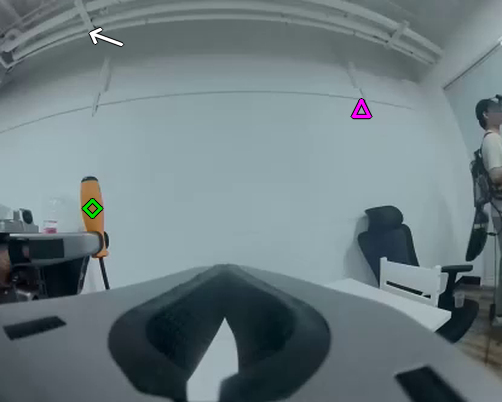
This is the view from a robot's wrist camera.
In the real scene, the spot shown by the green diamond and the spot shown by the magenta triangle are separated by 2.029 metres, point to point.
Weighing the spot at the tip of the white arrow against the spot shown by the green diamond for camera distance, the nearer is the spot shown by the green diamond.
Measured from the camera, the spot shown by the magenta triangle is 1.491 metres away.
